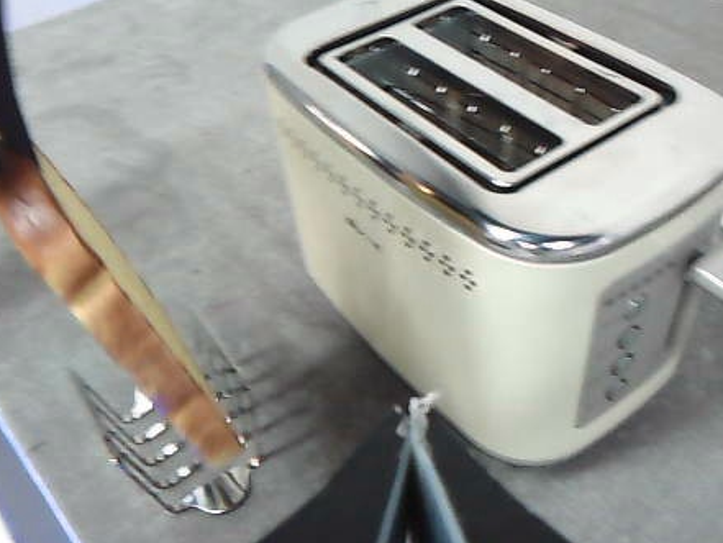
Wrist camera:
Q: Depth of the spot at pixel (356, 458) from the viewer?
A: roughly 107 mm
Q: Which one is less deep in the scene, the spot at pixel (136, 15) or the spot at pixel (122, 378)?
A: the spot at pixel (122, 378)
Q: Guess how far the spot at pixel (81, 23) is from the lens.
A: roughly 850 mm
Q: Has the spot at pixel (223, 284) got more than 400 mm of space between it and the camera? Return a boolean.
A: true
Q: Give the 3D distance separating the spot at pixel (594, 376) and the spot at pixel (81, 23).
A: roughly 731 mm
Q: How far apart are the spot at pixel (136, 15) and the spot at pixel (223, 284) in real space, point to point?
A: roughly 456 mm
